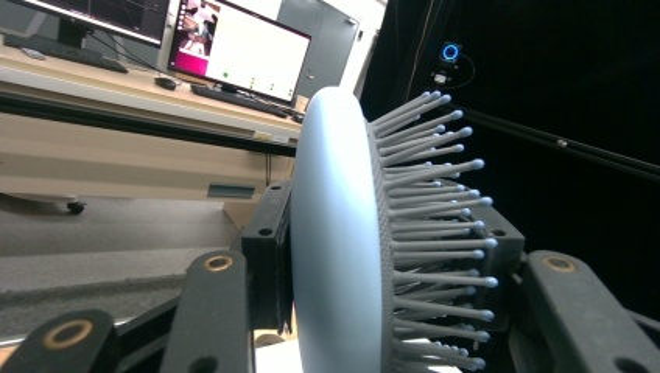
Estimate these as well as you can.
Give the 3D distance separating point x=410, y=48 and point x=486, y=249. Use meters.
Around 1.39 meters.
Point x=156, y=232 vs point x=467, y=81: how much deeper into the scene is the first? Use meters.
Looks like 0.29 meters.
Depth estimate for point x=257, y=266, please. Use meters.
I'd say 0.08 meters.
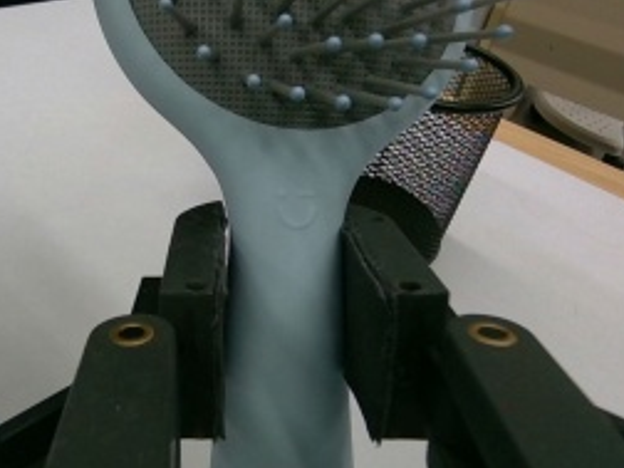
Give the 3D distance separating point x=276, y=142 and point x=26, y=370. Use meters.
Around 0.16 meters.
Point x=600, y=385 vs point x=8, y=290: how much deeper into the scene is the first? Use meters.
Looks like 0.04 meters.
Depth estimate for point x=75, y=355, please. Use meters.
I'd say 0.20 meters.
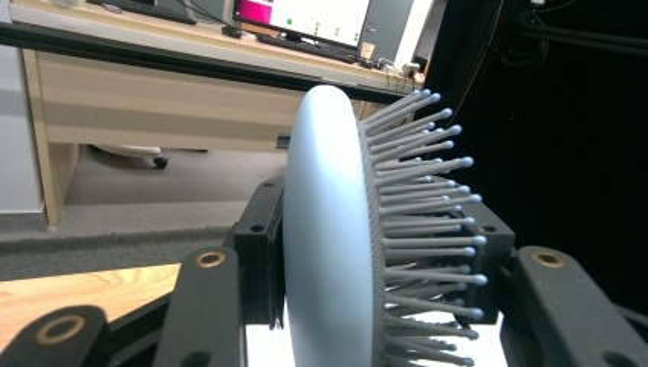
Give the 3D distance separating point x=358, y=71 and point x=300, y=84. Use meters.
Around 0.48 meters.
Depth estimate for point x=531, y=126, please. Use meters.
I'd say 1.24 meters.
